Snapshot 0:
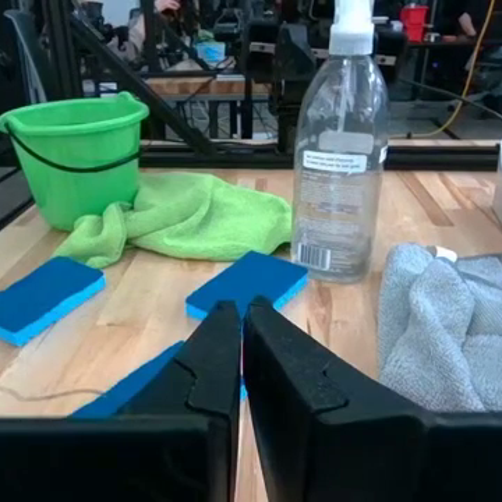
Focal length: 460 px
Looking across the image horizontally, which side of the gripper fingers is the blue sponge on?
left

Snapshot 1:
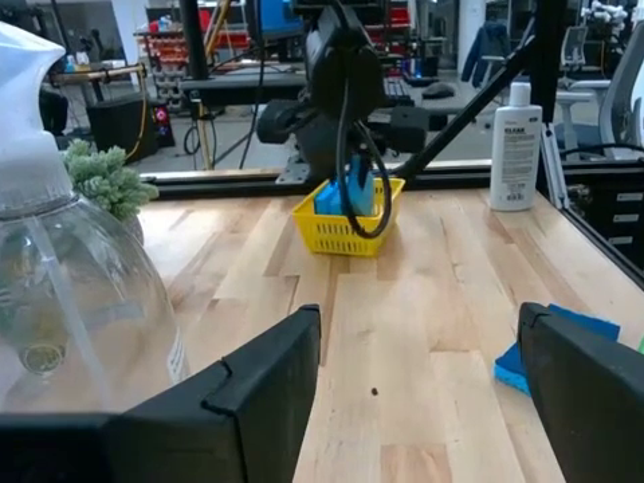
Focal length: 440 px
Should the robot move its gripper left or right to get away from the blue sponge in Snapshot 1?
left

